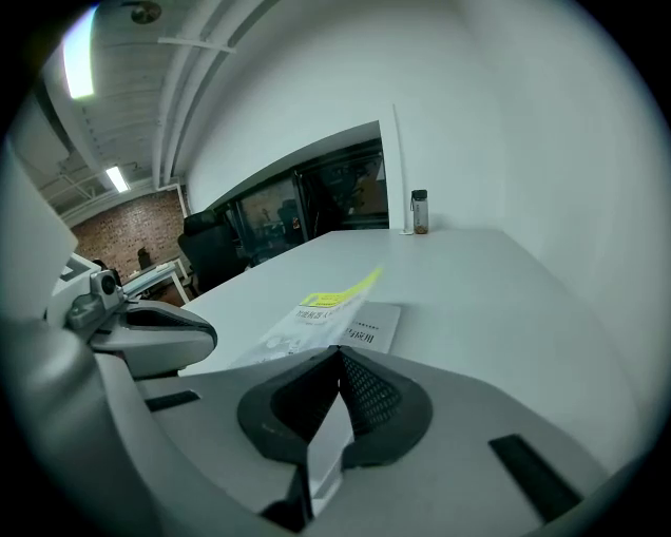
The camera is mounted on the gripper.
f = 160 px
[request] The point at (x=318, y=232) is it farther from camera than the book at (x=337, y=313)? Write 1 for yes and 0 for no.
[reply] 1
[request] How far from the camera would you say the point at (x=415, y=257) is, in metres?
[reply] 0.443 m
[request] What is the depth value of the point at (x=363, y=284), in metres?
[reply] 0.337 m
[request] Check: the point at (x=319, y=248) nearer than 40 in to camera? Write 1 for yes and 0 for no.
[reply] 1
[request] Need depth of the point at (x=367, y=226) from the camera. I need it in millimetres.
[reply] 1438 mm
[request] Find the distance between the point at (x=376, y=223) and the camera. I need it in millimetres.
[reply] 1375 mm
